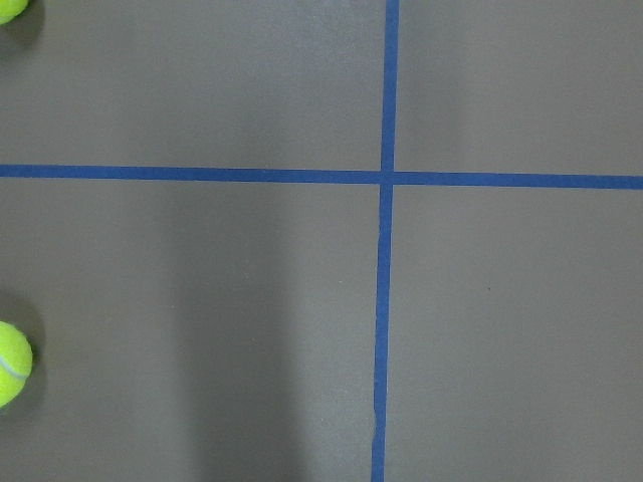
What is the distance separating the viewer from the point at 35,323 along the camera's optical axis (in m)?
0.37

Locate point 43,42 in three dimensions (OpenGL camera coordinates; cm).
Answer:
(-21.8, 15.4, -36.1)

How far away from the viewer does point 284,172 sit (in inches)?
14.14

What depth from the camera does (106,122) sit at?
0.36 meters

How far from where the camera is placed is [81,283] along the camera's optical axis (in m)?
0.37

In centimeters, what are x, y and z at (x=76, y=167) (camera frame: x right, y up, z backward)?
(-19.2, 5.7, -36.4)

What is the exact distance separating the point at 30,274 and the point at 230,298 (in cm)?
16.2

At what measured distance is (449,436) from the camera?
36.5cm

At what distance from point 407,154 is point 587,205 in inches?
5.62

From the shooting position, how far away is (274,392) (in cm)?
36.8

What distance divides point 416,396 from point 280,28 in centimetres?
30.4

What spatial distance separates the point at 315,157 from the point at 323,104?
40 mm

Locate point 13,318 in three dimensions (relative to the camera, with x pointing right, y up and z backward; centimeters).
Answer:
(-24.8, -6.4, -37.1)

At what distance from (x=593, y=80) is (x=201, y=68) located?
0.30 metres

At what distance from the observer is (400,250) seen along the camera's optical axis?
36.0 centimetres

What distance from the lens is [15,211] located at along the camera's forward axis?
36.8 cm

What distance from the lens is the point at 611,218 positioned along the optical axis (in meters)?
0.35

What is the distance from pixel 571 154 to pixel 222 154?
0.27 metres
